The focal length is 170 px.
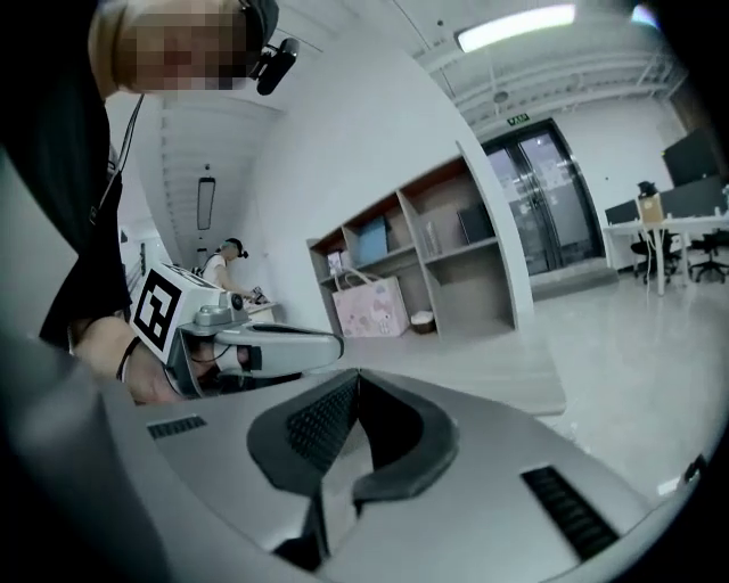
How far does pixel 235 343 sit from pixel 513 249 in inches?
28.63

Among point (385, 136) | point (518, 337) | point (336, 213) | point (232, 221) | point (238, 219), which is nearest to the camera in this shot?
point (518, 337)

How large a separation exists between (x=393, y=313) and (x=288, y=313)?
3.985ft

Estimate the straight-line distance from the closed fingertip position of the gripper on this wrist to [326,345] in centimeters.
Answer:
3.9

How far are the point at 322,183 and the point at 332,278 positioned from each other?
2.004 ft

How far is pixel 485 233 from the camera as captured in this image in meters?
0.46

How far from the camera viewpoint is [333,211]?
3.130ft

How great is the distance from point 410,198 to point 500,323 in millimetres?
584

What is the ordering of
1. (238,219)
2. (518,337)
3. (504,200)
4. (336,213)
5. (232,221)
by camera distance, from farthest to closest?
(232,221)
(238,219)
(336,213)
(504,200)
(518,337)

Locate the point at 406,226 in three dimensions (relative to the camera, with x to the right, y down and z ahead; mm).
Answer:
(191, -269, 716)

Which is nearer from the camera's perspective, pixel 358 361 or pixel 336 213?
pixel 358 361

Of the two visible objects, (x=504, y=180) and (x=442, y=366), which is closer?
(x=442, y=366)

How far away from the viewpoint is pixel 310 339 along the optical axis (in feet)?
0.44

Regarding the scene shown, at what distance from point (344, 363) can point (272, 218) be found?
1509mm

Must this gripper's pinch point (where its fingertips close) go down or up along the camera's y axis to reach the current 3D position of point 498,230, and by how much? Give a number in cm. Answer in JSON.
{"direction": "up", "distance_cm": 21.5}

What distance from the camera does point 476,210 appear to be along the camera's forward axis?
458mm

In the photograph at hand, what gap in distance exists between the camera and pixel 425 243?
2.069 feet

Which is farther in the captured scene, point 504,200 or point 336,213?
point 336,213

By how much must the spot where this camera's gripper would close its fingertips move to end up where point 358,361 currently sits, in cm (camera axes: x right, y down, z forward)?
(-0.8, 21.9, 48.9)

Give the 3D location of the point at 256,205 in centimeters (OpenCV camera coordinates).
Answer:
(-123.0, -95.3, 170.2)

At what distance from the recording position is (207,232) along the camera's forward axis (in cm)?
259.9

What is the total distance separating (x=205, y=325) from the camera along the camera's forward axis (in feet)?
0.37

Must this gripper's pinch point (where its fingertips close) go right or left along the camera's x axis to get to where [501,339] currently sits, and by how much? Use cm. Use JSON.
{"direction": "right", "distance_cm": 40.8}

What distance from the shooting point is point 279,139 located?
4.025 ft

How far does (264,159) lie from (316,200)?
1.18 metres

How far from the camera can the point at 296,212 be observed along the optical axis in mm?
1200

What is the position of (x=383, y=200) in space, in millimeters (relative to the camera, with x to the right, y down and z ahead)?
(83, -344, 637)
